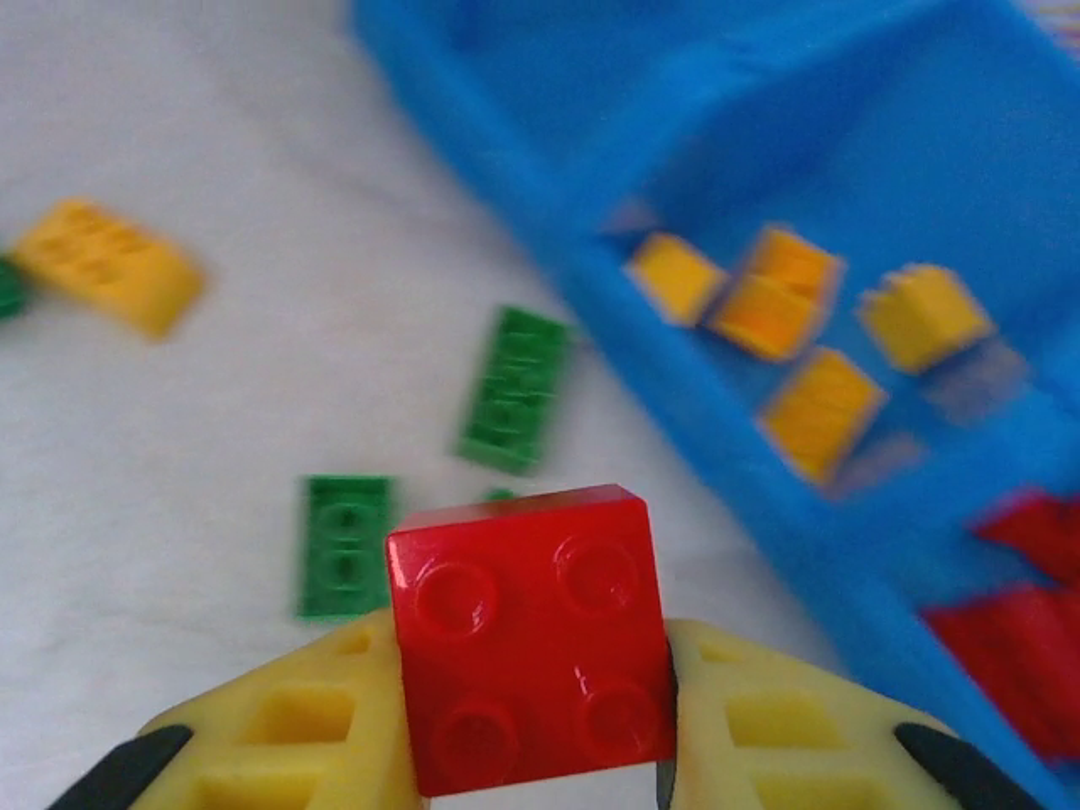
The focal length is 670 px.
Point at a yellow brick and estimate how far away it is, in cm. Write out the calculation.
Pixel: (103, 260)
Endpoints: (90, 303), (132, 223)
Apparent span = √((132 - 90)² + (303 - 223)²) = 90 px
True span ≈ 3.4 cm
Depth = focal length · true span / apparent span = 670 · 3.4 / 90 = 25.3 cm
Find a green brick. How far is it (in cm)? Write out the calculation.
Pixel: (512, 404)
Endpoints: (494, 466), (540, 316)
Apparent span = √((540 - 494)² + (466 - 316)²) = 157 px
True span ≈ 6.6 cm
Depth = focal length · true span / apparent span = 670 · 6.6 / 157 = 28.2 cm
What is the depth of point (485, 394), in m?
0.258
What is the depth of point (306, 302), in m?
0.274
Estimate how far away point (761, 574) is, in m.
0.277
